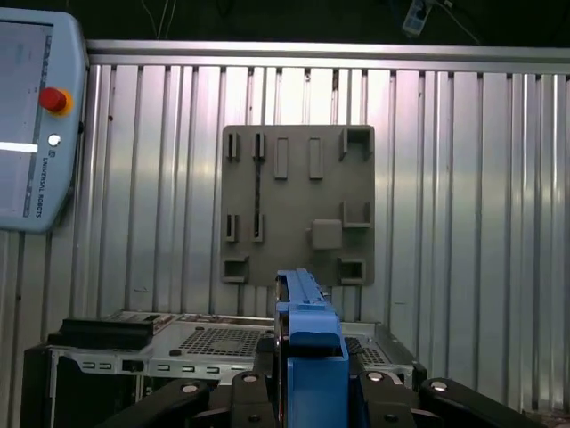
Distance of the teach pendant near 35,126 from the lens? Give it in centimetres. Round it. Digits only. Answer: 47
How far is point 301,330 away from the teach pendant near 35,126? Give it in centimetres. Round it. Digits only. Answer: 51
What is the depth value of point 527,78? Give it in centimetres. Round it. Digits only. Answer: 48
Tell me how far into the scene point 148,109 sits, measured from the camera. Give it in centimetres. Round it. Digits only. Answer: 50
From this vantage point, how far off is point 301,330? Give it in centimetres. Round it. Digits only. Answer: 13
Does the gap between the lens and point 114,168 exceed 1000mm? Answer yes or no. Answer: no
